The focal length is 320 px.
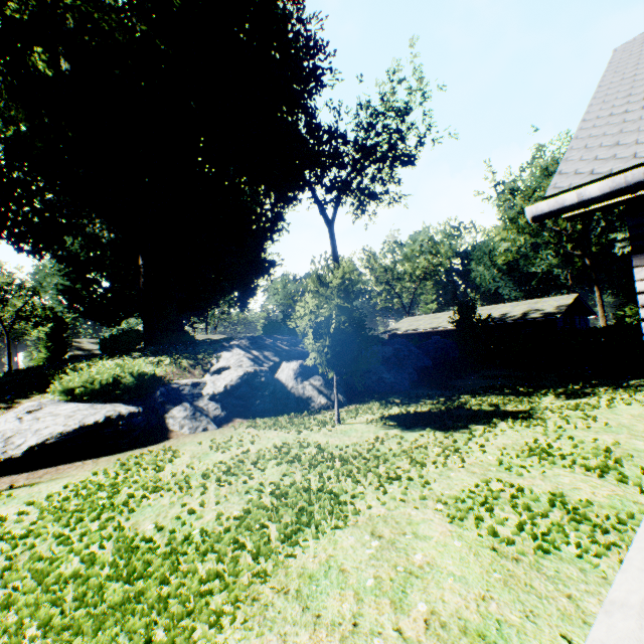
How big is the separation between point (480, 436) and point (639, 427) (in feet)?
10.2

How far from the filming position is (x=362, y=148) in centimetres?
2402

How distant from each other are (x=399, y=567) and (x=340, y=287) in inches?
281

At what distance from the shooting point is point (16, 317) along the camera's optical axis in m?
46.2

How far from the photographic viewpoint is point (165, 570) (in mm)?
3488

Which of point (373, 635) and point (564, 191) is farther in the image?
point (564, 191)

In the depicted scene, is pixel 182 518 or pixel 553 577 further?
pixel 182 518

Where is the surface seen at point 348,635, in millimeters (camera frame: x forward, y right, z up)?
(2455, 203, -2390)

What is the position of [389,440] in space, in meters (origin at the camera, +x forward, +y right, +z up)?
(7.61, 1.61, -2.80)

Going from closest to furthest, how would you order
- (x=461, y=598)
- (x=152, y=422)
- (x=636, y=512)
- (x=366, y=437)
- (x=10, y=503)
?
(x=461, y=598) < (x=636, y=512) < (x=10, y=503) < (x=366, y=437) < (x=152, y=422)

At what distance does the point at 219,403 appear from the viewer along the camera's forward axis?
11.0 meters

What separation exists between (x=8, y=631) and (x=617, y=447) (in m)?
8.47

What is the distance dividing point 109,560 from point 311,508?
95.7 inches

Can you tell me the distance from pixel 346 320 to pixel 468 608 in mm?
7087

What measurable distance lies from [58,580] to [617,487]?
6.78 metres

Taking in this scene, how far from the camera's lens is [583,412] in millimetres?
7875

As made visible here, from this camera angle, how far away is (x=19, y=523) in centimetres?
482

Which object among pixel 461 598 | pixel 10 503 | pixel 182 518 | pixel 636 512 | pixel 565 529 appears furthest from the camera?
pixel 10 503

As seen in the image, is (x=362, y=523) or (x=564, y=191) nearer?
(x=564, y=191)

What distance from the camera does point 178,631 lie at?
104 inches

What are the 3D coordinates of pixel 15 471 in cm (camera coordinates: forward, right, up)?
(730, -695, -339)

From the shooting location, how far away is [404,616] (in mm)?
2592

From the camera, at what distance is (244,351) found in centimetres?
1322
